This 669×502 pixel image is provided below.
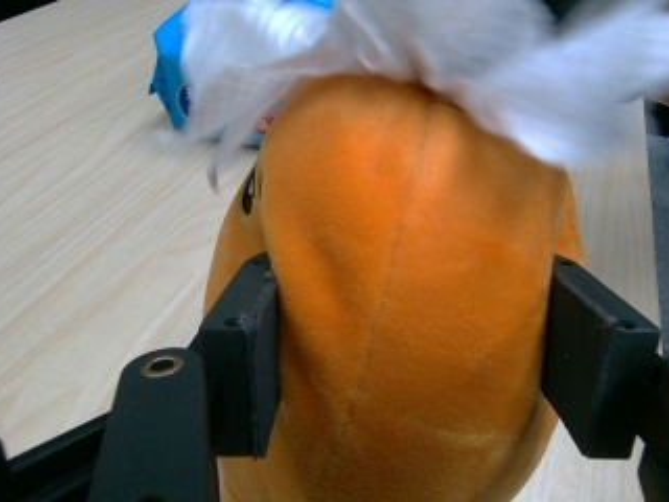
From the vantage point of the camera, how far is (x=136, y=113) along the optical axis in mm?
350

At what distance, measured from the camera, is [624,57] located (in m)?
0.080

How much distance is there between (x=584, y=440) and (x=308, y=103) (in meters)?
0.076

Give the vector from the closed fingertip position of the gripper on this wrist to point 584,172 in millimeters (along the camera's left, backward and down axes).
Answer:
(-154, -186, -61)

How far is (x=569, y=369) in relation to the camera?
0.077 meters

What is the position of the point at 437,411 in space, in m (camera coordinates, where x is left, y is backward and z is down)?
(-0.018, -0.077, 0.027)

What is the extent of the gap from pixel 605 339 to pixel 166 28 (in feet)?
1.011

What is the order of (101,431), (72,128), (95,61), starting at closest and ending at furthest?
(101,431) < (72,128) < (95,61)

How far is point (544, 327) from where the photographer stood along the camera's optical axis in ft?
0.273

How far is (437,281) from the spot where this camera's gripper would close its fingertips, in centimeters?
3.8

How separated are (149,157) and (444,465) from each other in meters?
0.290

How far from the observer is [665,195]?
127.8 centimetres

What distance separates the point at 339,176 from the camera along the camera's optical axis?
0.255 ft

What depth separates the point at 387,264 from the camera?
7.5cm

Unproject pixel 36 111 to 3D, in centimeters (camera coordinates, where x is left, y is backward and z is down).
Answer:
(22.2, -35.3, -10.4)

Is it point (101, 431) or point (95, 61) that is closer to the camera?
point (101, 431)

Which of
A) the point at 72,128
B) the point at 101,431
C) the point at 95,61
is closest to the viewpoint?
the point at 101,431

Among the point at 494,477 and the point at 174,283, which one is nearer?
the point at 494,477

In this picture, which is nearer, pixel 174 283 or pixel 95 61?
pixel 174 283

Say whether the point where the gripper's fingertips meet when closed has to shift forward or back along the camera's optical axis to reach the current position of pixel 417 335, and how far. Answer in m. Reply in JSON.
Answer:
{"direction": "back", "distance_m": 0.038}

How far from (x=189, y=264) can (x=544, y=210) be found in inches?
7.94

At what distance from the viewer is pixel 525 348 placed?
79 mm

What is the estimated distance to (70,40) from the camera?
441 millimetres

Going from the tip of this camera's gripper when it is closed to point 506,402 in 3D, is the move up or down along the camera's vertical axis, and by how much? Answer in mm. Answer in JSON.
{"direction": "down", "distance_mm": 20}

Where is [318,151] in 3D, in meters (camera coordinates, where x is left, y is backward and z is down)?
(0.003, -0.081, -0.018)

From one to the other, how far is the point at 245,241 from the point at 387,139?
4.1 centimetres

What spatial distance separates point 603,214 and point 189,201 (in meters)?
0.254
